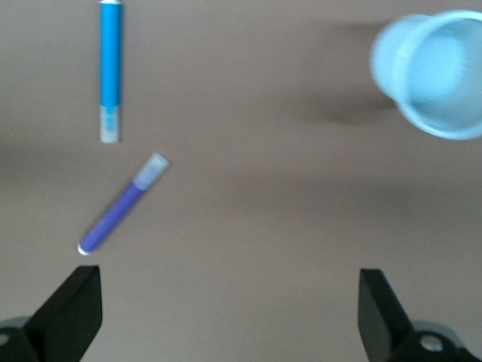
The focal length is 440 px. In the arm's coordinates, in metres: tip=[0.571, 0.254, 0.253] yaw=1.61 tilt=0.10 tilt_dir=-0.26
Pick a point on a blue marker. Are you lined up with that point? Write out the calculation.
Blue marker: at (110, 6)
Spot straight below the gripper: (257, 124)
Offset right in the image ≈ -0.127 m
Offset up in the image ≈ 0.110 m
Image right, in the arm's axes = (cos(yaw), sin(yaw)) = (cos(1.61), sin(1.61)) = (-0.039, 0.999)
Image up, in the arm's axes = (-sin(yaw), cos(yaw)) = (-0.999, -0.039)
Move = offset right * image right + offset up * image up = -0.127 * (-0.039, 0.999) + 0.110 * (-0.999, -0.039) = (-0.105, -0.131) m
Goal = tip + move = (0.571, 0.254) + (-0.105, -0.131) = (0.466, 0.123) m
Length of the move = sqrt((-0.105)^2 + (-0.131)^2) = 0.168 m
Lined up (within 0.02 m)? 0.168 >= 0.02, so no
